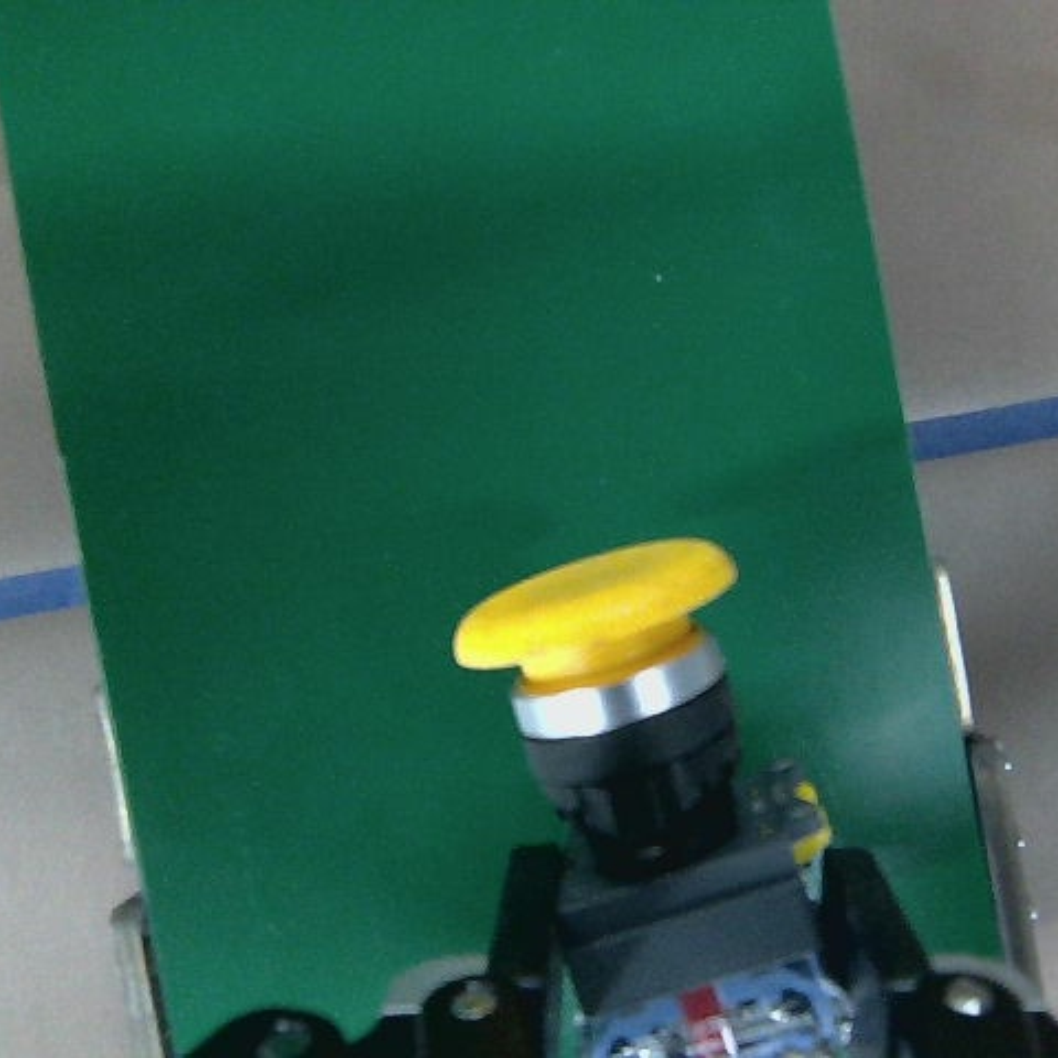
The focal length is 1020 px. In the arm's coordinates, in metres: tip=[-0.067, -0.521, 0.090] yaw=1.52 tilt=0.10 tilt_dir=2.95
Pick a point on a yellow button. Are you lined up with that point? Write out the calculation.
Yellow button: at (600, 618)
Where the gripper would land: (701, 899)
Gap right in the picture ≈ -0.015 m
Gap up in the picture ≈ 0.046 m
Picture right, in the arm's axes = (cos(yaw), sin(yaw)) = (cos(1.52), sin(1.52)) = (0.051, 0.999)
Picture up, in the arm's axes = (-sin(yaw), cos(yaw)) = (-0.999, 0.051)
Move = gap right × picture right + gap up × picture up = -0.015 × (0.051, 0.999) + 0.046 × (-0.999, 0.051) = (-0.047, -0.013) m
Target = tip + move = (-0.067, -0.521) + (-0.047, -0.013) = (-0.114, -0.534) m
Length of the move = √((-0.047)² + (-0.013)²) = 0.049 m
Lined up (within 0.02 m)? 0.049 ≥ 0.02, so no
